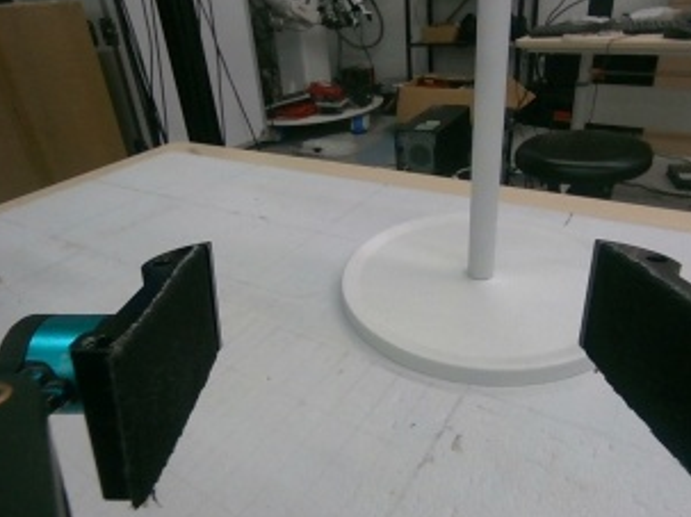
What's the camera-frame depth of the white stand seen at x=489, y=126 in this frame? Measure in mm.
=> 311 millimeters
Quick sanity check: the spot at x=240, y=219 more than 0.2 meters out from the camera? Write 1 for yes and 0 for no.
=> 1
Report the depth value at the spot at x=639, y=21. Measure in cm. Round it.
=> 150 centimeters
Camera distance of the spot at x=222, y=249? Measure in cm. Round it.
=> 47 centimeters
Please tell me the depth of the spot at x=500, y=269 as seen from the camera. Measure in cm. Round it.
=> 37 centimeters
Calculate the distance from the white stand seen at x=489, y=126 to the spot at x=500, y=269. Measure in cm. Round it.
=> 11 centimeters
